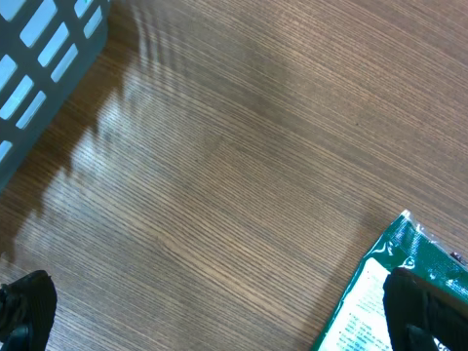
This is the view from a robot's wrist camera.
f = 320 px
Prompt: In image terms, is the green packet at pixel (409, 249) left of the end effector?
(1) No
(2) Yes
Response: 1

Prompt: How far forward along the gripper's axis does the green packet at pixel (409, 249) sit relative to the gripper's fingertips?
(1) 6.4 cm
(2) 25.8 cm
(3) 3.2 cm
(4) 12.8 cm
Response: 4

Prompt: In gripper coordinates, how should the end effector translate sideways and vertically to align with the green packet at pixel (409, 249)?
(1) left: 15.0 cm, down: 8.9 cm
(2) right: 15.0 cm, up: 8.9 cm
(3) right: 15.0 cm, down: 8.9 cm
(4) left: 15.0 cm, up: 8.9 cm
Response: 3

